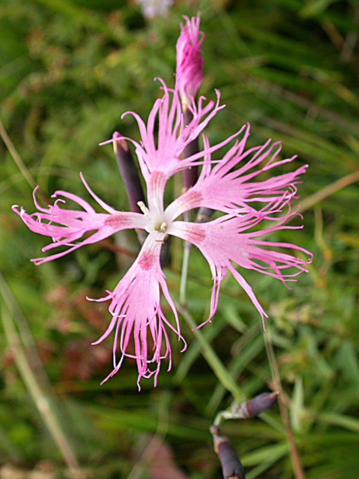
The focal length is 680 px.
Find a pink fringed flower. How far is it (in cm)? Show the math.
Location: (161, 221)
Edge pixels: (97, 300), (279, 144)
Apparent size = √((279 − 97)² + (300 − 144)²) = 240 px
Physical size ≈ 3.9 cm
Depth = focal length × physical size / apparent size = 680 × 3.9 / 240 = 11.1 cm
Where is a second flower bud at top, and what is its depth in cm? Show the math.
Location: (189, 60)
Edge pixels: (186, 103), (192, 17)
Apparent size = √((192 − 186)² + (103 − 17)²) = 86 px
Physical size ≈ 1.4 cm
Depth = focal length × physical size / apparent size = 680 × 1.4 / 86 = 11.1 cm
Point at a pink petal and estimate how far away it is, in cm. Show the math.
Location: (141, 314)
Edge pixels: (139, 388), (149, 235)
Apparent size = √((149 − 139)² + (388 − 235)²) = 153 px
Physical size ≈ 2.4 cm
Depth = focal length × physical size / apparent size = 680 × 2.4 / 153 = 10.7 cm
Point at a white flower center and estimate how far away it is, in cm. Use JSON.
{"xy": [154, 217], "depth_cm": 11.4}
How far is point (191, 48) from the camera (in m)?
0.109
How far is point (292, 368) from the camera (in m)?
0.142
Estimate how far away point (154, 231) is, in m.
0.112
